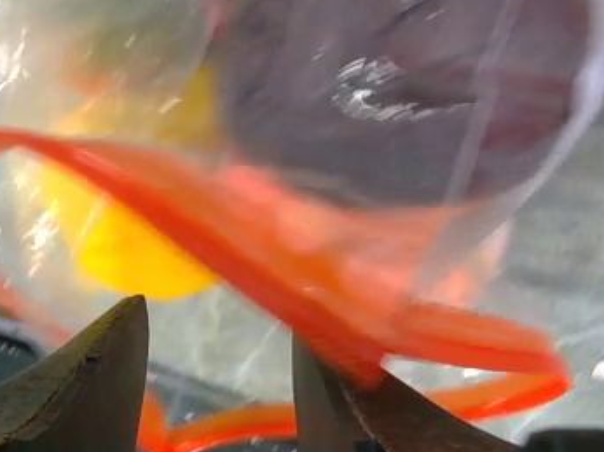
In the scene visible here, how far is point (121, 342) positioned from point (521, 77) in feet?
0.487

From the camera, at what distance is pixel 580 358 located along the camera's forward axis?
25.8 cm

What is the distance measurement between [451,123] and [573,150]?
0.044 m

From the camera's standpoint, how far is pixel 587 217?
235mm

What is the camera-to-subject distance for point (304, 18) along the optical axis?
0.677ft

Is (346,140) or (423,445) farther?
(346,140)

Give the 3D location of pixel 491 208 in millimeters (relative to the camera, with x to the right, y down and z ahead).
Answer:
(63, -6, 236)

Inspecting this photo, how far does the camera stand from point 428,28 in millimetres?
206

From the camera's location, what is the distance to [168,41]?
0.681ft

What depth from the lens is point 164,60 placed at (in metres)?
0.207

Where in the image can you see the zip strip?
[194, 210]

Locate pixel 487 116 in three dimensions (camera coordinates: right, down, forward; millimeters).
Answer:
(56, -33, 215)

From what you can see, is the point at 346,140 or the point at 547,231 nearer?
the point at 346,140

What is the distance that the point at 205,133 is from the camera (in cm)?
20.8

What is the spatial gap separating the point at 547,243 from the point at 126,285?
0.485 feet

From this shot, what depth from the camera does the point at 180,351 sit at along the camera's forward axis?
0.330 meters

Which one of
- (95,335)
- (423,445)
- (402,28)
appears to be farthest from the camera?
(402,28)
